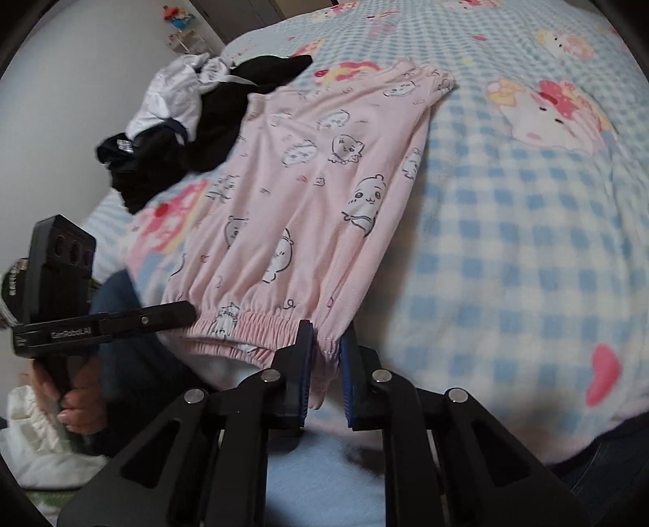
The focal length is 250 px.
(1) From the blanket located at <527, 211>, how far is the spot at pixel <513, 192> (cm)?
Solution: 1.8
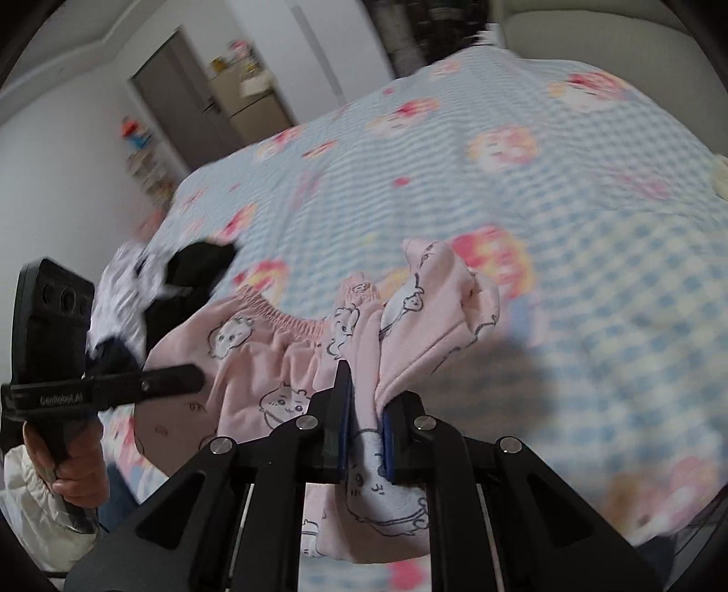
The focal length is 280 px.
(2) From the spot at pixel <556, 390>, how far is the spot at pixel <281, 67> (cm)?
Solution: 199.6
